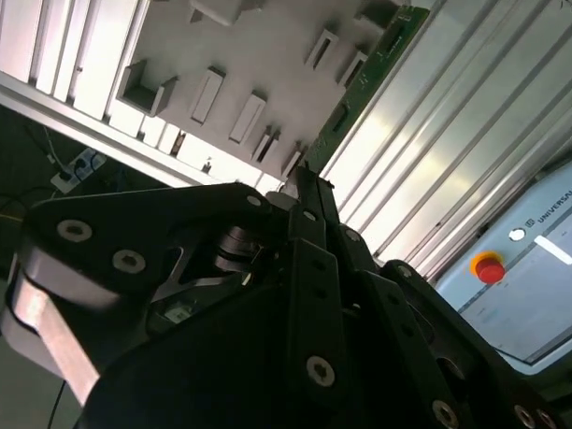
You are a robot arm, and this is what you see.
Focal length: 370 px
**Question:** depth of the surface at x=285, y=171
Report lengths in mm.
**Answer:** 390

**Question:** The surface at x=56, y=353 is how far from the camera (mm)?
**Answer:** 73

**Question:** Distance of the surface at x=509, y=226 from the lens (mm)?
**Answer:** 411

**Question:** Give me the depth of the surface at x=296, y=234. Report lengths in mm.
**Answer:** 111

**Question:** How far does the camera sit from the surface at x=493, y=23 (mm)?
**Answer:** 337

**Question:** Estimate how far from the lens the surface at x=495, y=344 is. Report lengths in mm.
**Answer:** 516

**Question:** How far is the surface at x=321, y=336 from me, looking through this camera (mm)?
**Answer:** 73

